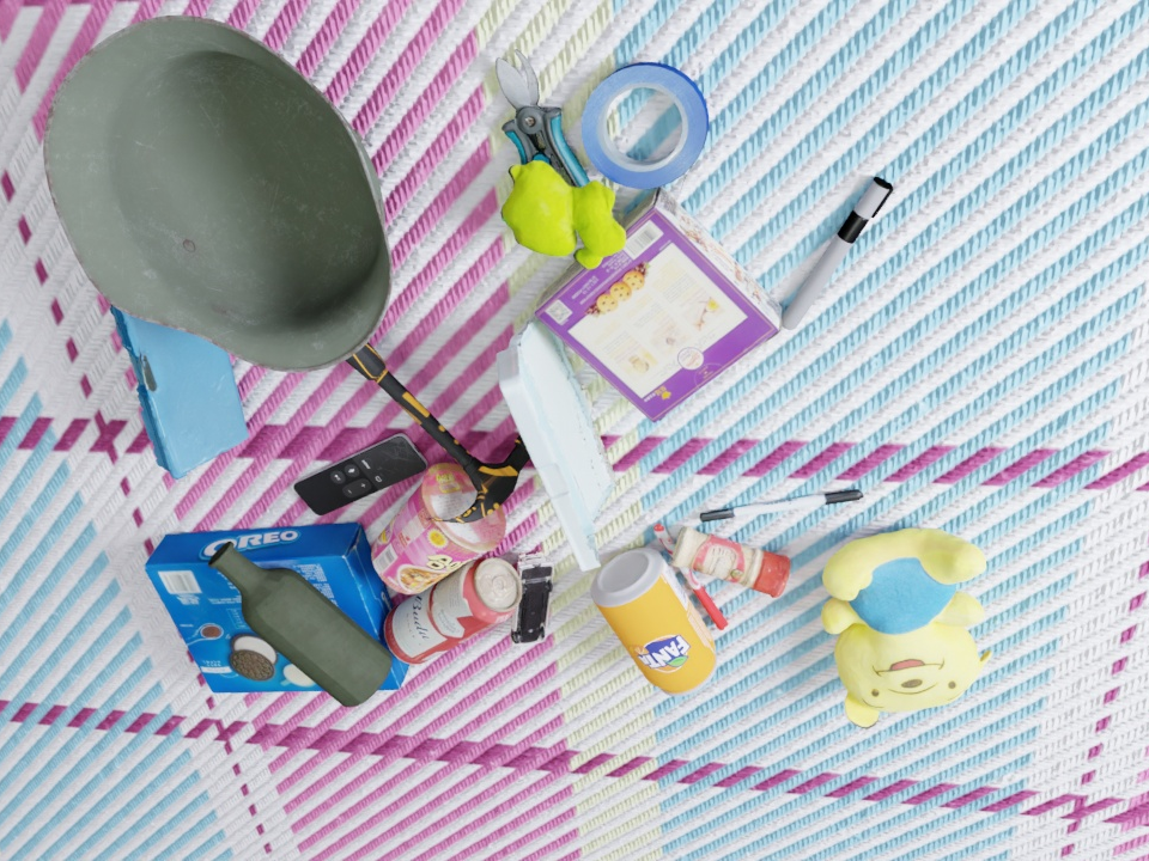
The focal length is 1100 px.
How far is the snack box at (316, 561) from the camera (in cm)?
118.3
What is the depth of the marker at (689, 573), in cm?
107.9
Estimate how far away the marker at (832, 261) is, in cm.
86.0
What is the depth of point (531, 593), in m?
1.097
